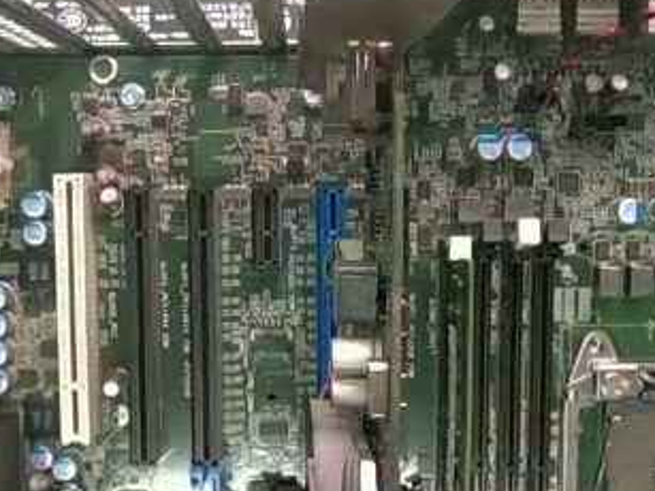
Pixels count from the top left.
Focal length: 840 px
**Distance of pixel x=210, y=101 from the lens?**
About 27.1 cm

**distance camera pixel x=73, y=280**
About 26.1 cm

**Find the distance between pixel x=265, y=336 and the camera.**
About 27.6 cm

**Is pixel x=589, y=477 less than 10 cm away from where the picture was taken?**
No

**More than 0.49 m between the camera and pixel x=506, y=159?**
No

